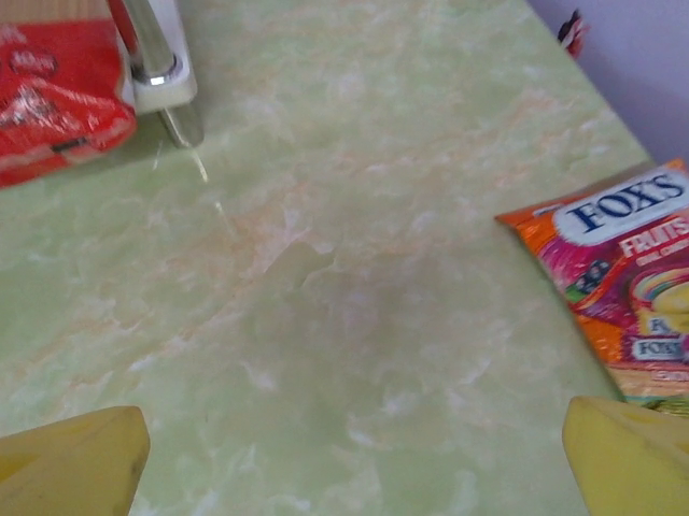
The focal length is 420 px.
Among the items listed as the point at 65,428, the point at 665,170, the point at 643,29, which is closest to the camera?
the point at 65,428

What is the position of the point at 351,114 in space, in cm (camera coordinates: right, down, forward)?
(0.3, -11.6, 33.7)

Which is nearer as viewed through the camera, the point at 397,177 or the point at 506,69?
the point at 397,177

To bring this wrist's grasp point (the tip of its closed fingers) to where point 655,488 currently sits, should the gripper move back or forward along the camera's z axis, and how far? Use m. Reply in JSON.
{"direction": "back", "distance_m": 0.026}

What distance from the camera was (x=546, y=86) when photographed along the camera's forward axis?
35.4cm

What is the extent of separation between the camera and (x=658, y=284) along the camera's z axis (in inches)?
9.67

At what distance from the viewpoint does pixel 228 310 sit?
265 millimetres

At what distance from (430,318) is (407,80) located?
0.210 m

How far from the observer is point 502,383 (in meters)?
0.249

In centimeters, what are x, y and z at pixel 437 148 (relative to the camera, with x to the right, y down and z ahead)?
(6.9, -8.5, 32.3)

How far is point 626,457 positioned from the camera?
0.242 feet

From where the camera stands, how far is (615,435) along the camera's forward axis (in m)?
0.077

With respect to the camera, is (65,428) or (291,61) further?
(291,61)

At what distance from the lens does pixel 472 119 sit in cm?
33.7

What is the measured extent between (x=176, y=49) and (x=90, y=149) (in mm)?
96

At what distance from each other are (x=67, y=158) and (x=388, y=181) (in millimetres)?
200

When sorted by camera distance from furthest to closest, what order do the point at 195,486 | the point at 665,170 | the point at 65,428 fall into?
the point at 665,170 → the point at 195,486 → the point at 65,428

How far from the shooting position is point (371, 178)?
1.017 feet

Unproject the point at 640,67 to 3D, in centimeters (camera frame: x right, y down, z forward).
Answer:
(24.3, -15.9, 34.4)

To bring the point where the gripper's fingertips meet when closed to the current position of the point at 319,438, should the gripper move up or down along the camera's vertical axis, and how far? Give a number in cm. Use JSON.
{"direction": "down", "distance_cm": 6.4}

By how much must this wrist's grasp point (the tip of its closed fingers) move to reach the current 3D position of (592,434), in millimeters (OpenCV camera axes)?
(47, -1, -10)

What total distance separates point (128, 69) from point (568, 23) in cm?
39.5

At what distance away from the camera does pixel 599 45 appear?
1.233 feet

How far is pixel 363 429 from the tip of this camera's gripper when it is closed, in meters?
0.156

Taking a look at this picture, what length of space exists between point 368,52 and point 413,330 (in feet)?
0.827

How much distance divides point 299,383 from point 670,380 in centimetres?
20.6

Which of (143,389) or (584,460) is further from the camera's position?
(143,389)
